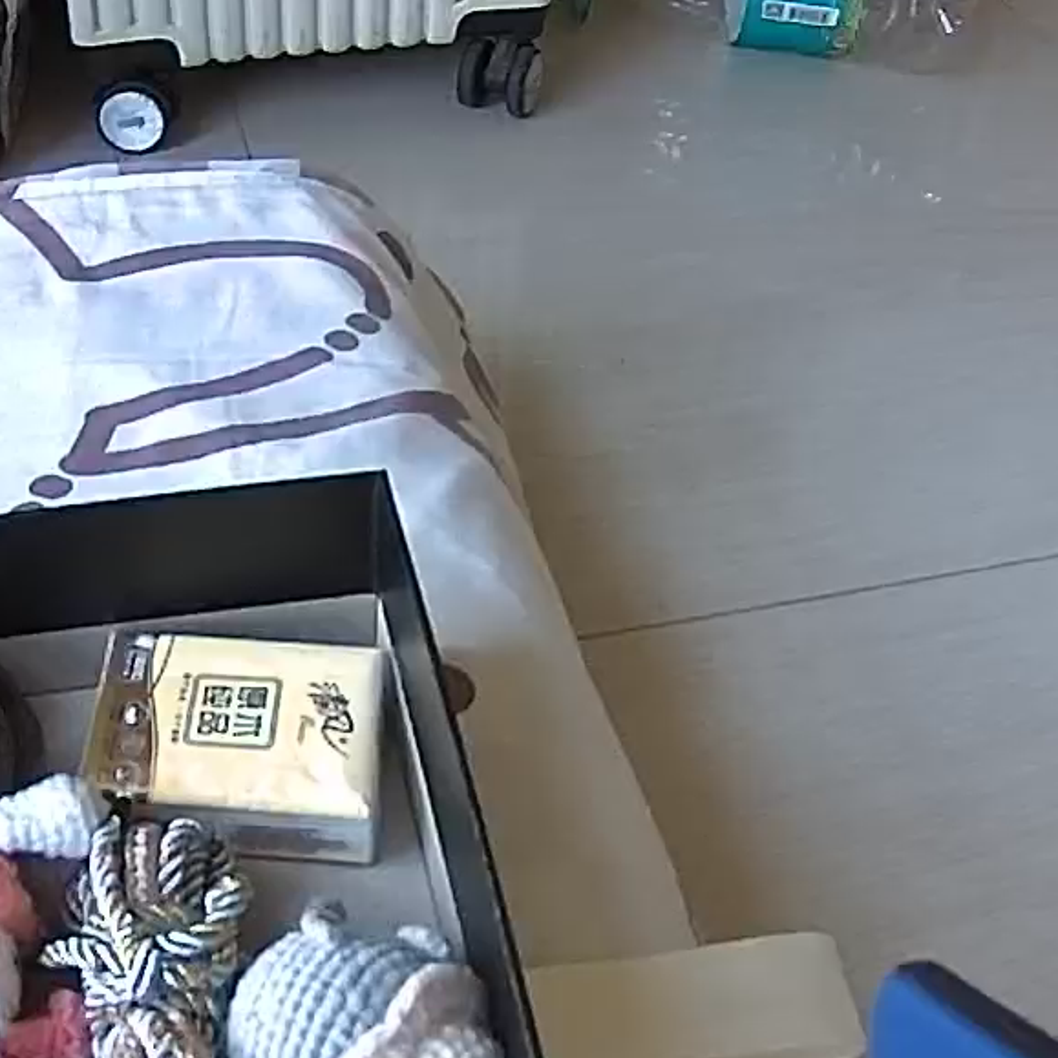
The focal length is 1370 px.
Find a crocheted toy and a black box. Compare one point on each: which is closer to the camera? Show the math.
Crocheted toy: at (349, 1042), depth: about 25.2 cm
Black box: at (309, 554), depth: about 35.6 cm
Depths: 25.2 < 35.6
Answer: crocheted toy
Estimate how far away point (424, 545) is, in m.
0.421
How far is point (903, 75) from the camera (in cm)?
103.1
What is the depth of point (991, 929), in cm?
53.6
